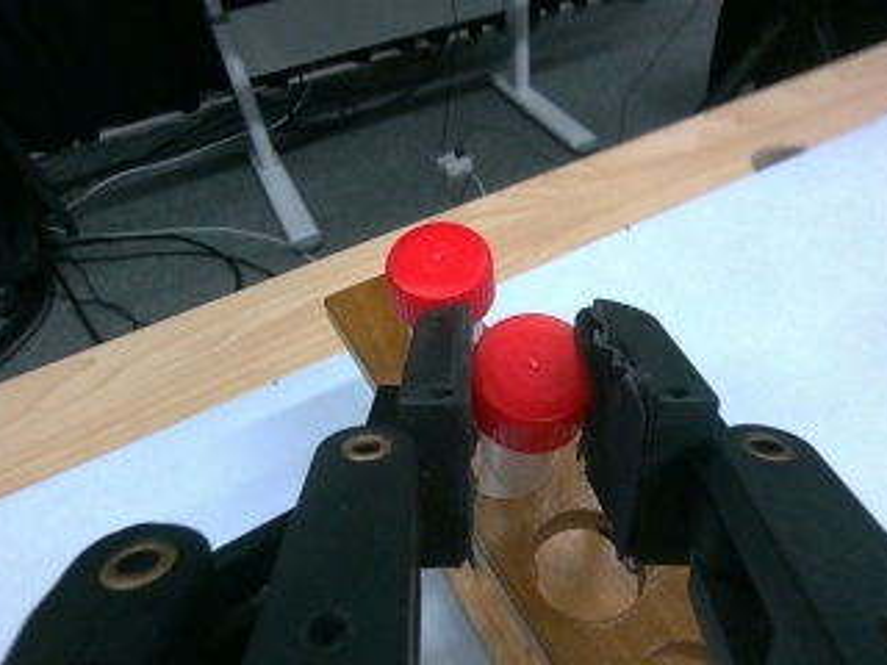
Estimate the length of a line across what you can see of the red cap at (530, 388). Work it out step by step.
Physical size ≈ 2.3 cm
Edges: (530, 314), (530, 453)
Apparent size = 453 − 314 = 139 px
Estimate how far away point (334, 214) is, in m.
1.441
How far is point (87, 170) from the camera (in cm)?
166.4
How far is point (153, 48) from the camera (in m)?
1.704
